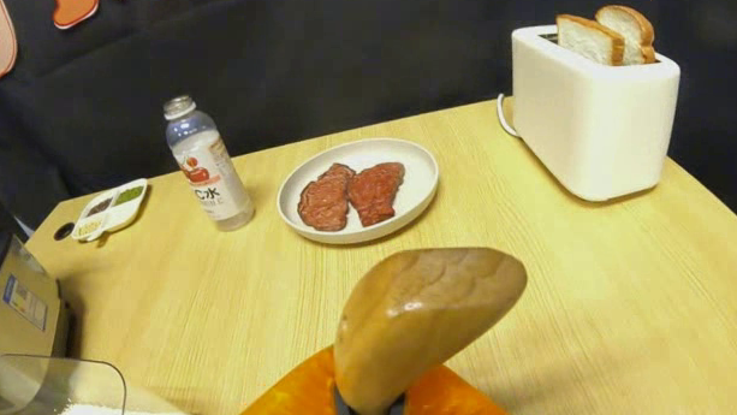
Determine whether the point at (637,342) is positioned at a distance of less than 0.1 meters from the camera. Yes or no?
no
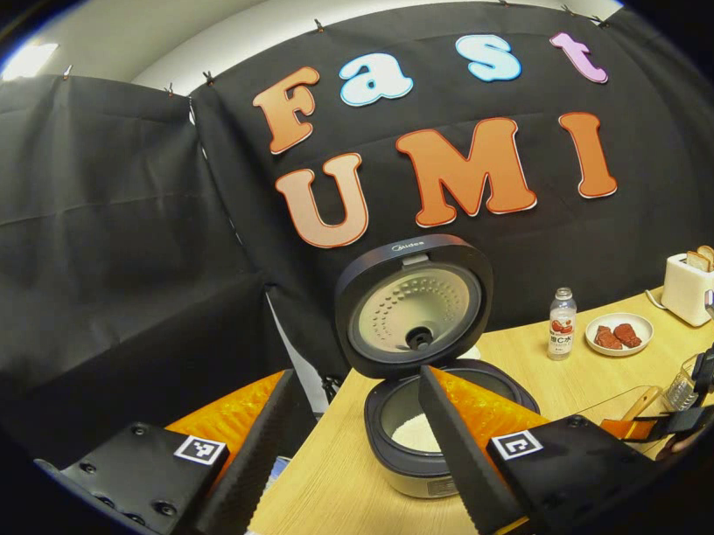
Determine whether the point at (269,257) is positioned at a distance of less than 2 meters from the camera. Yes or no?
yes
